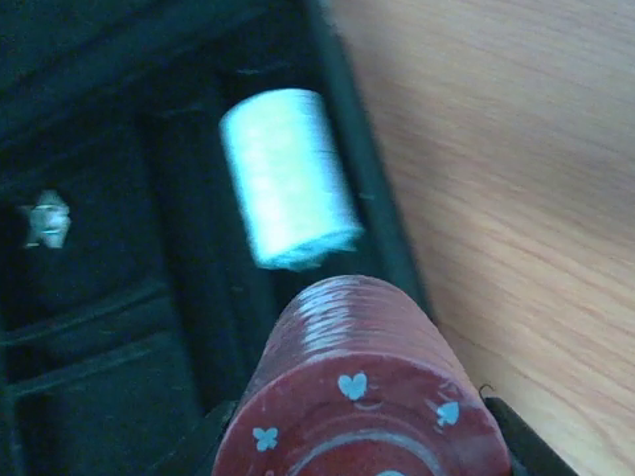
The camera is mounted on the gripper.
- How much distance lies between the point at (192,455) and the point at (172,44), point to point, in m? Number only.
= 0.183
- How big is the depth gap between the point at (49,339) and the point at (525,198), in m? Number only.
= 0.068
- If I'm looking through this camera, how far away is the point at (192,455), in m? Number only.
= 0.069
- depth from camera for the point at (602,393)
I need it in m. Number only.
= 0.169
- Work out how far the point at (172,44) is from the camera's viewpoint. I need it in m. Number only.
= 0.212
